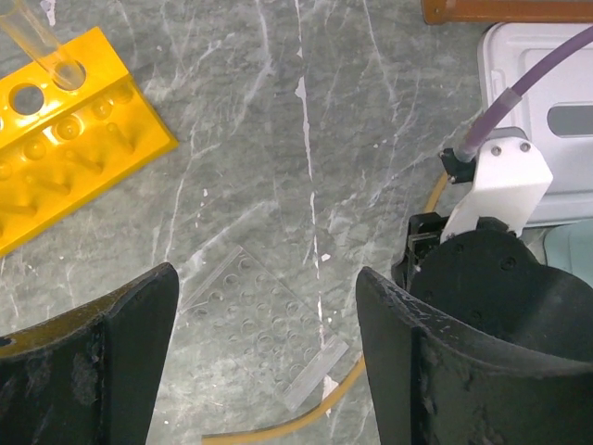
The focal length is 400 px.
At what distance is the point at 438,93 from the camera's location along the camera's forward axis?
417mm

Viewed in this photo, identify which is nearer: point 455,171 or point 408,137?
point 455,171

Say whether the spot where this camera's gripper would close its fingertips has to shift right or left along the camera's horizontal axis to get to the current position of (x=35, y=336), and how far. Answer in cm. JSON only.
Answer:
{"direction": "left", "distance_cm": 4.1}

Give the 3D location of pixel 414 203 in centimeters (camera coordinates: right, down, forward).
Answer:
(11.9, -1.9, 40.7)

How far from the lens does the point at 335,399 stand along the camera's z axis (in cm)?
38.2

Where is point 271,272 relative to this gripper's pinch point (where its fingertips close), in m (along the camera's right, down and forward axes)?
(-0.013, 0.028, 0.227)

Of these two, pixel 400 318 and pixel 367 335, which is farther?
pixel 367 335

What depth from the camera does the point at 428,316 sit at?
0.097 meters

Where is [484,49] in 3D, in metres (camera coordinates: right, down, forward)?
(0.194, -0.179, 0.419)

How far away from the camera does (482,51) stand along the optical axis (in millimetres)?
421

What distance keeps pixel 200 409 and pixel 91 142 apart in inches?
10.07

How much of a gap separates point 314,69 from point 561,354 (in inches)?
12.80

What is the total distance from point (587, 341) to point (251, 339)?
10.76 inches

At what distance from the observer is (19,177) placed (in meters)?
0.324

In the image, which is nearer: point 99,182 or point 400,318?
point 400,318

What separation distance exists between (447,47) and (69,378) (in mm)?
455

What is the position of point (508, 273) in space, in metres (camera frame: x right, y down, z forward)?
(0.088, 0.021, 0.169)

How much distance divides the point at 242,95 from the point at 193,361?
0.251 m

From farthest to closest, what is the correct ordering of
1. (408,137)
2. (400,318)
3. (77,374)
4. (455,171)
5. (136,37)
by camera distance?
(408,137) → (136,37) → (455,171) → (400,318) → (77,374)

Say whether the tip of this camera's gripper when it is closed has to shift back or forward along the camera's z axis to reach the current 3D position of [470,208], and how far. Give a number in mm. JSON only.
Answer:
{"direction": "forward", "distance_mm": 97}

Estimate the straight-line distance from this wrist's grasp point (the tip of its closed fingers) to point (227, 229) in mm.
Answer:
228

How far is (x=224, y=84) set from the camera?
1.231 feet

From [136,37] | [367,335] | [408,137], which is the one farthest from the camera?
[408,137]

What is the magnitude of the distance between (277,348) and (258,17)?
316 millimetres

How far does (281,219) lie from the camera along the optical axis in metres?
0.380

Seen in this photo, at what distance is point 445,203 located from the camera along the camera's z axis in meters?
0.413

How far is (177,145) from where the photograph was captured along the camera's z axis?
361 millimetres
